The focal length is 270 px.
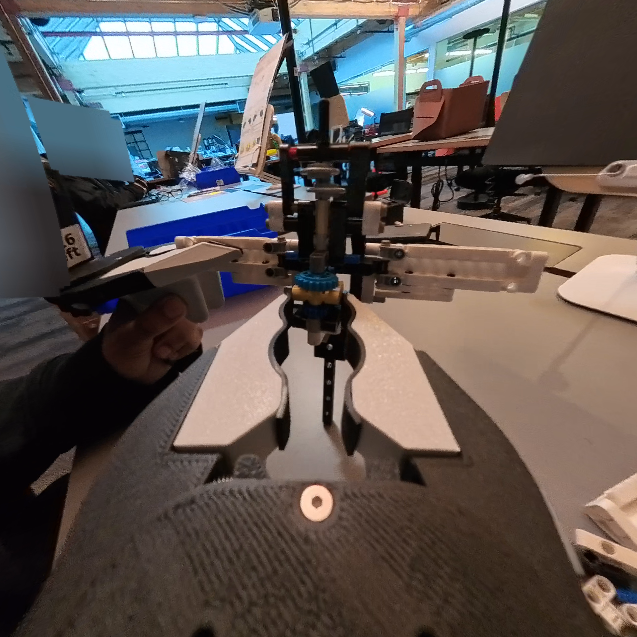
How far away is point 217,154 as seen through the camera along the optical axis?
488.4 cm

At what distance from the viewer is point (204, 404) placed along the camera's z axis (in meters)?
0.073

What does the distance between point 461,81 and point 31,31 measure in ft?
22.574

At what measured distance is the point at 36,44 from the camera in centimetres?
397.1

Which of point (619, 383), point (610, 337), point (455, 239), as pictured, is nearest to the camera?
point (619, 383)

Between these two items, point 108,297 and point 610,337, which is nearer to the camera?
point 108,297

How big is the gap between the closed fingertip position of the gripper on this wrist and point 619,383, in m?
0.266

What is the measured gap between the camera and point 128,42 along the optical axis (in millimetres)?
4729

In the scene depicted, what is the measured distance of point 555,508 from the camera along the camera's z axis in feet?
0.528

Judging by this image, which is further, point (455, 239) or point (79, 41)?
point (79, 41)

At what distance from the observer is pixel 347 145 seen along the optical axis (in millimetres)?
112

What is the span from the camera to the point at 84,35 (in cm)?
440.5

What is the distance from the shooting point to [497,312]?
0.319m

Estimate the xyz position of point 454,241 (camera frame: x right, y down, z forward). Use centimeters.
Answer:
(26.0, -14.8, 51.2)

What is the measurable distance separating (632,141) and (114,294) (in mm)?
441

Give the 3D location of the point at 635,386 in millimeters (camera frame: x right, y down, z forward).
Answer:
(257, 55, 217)

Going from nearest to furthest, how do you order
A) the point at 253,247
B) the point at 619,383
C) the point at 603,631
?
the point at 603,631
the point at 253,247
the point at 619,383

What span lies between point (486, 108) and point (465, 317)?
10.848ft

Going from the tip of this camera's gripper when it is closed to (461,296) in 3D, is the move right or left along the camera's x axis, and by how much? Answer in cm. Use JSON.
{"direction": "right", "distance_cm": 19.2}

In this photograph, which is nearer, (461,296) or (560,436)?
(560,436)

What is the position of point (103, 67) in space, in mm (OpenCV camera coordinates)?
(-3858, -4502, 4800)

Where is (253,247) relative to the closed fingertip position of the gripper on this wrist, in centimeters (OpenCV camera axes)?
(-4.4, -3.4, 2.8)

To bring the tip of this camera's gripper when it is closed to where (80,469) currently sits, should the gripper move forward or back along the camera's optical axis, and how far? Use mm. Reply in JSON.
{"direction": "forward", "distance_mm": 81}

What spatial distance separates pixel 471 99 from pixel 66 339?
325.9 cm

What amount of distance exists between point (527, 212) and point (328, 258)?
3282 mm

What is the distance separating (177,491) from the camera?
2.16 inches

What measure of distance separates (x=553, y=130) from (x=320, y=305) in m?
0.342
